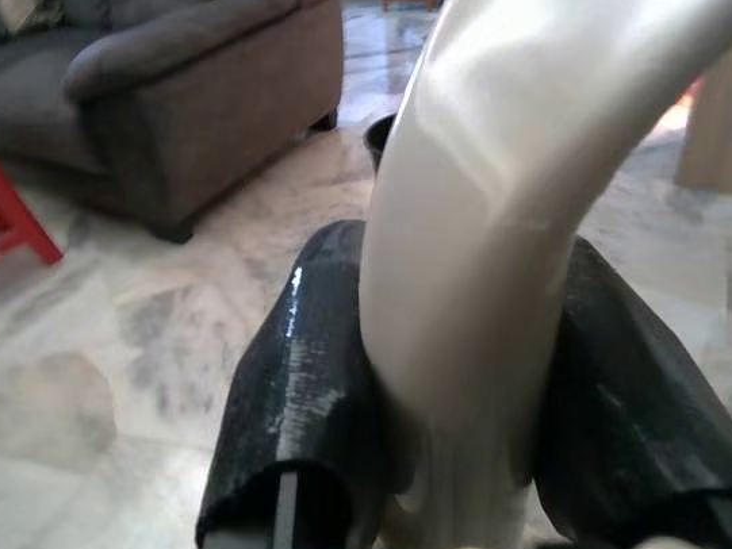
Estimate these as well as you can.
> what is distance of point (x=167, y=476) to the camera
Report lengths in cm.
94.7 cm.
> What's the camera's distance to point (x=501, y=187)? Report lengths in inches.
3.3 in.
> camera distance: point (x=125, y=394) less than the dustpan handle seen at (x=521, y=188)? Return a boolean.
False
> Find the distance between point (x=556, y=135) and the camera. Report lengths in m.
0.080 m.
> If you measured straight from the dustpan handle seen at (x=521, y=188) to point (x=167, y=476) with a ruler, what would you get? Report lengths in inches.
39.4 in.
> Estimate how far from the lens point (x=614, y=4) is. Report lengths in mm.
74 mm.
